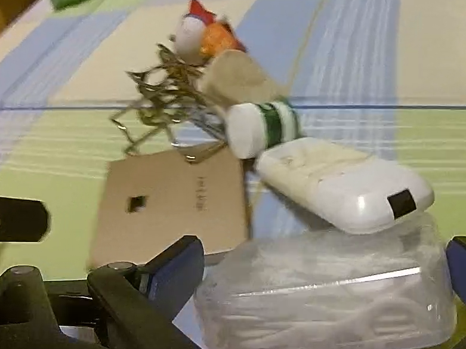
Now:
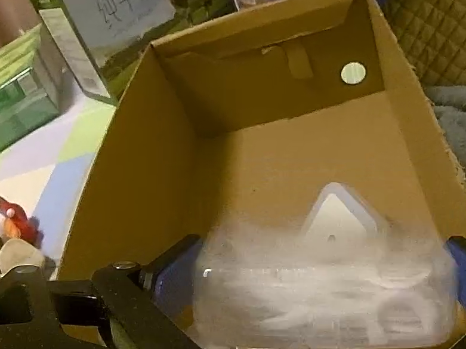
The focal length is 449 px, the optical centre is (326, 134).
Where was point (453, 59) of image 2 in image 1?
out of view
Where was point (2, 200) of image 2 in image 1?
[196, 6]
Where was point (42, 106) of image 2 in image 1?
out of view
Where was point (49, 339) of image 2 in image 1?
on the gripper
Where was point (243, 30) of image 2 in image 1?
out of view
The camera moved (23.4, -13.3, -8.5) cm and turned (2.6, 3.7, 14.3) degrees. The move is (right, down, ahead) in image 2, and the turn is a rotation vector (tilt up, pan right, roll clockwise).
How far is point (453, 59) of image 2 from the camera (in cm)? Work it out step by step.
Match in image 1: out of view, so can't triangulate
Estimated depth ≈ 72.6 cm
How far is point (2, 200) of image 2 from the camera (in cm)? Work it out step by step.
Match in image 1: (196, 6)
Lens distortion: too large to triangulate
Estimated depth ≈ 41.6 cm
